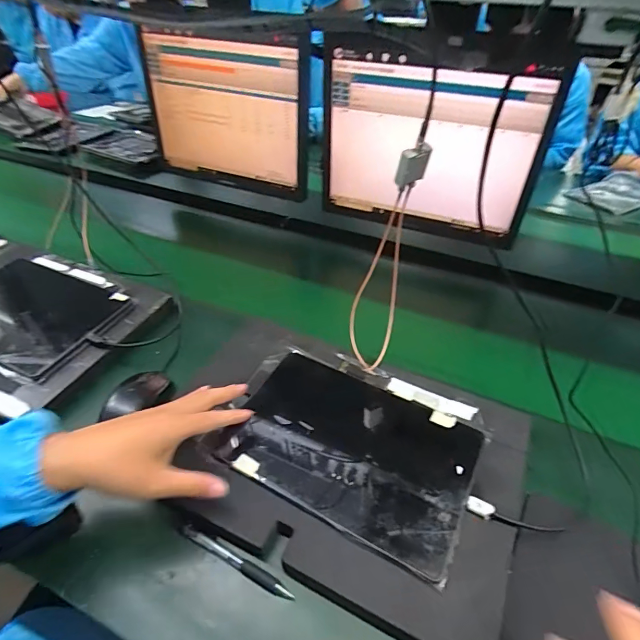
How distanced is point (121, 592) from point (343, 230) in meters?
0.674

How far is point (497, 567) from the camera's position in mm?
369

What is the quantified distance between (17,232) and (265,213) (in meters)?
0.540

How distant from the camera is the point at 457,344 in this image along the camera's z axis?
63.0 cm

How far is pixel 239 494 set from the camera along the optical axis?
16.17 inches

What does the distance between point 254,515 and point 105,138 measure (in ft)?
4.183

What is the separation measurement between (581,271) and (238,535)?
3.024ft

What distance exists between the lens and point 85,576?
0.380 meters

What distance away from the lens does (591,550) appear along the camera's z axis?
375mm

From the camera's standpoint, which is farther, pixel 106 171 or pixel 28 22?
pixel 28 22

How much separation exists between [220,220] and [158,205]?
159 mm

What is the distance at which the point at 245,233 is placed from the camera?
898 millimetres

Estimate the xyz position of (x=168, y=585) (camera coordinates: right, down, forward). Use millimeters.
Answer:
(-136, 239, 376)

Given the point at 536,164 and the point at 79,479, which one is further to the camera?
the point at 536,164

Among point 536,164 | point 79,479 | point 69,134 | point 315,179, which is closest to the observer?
point 79,479

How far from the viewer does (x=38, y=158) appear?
109.4 cm

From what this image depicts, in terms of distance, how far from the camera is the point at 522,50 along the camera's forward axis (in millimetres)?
520

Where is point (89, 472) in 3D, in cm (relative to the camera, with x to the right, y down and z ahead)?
(-19.0, 12.6, 34.4)

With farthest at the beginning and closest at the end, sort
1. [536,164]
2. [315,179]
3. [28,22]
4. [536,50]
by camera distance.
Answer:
1. [28,22]
2. [315,179]
3. [536,164]
4. [536,50]

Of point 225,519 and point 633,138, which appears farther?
point 633,138

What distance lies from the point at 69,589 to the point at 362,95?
2.339 ft

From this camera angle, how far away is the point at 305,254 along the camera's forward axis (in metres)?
0.878

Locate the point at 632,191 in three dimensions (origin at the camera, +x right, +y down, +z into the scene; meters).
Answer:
(0.755, -0.312, 1.009)
